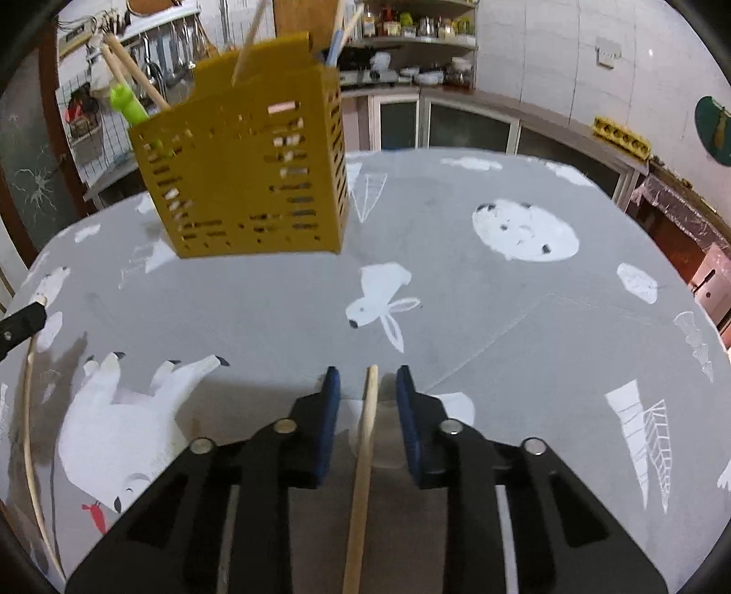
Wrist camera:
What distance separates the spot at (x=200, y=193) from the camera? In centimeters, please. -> 16.7 centimeters
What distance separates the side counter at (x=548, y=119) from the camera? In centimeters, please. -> 74.8 centimeters
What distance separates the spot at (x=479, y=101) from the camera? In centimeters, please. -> 92.2 centimeters
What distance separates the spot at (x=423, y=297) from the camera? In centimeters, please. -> 16.9 centimeters
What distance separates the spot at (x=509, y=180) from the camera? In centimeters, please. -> 28.1 centimeters
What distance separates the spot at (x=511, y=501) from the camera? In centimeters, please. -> 5.4 centimeters
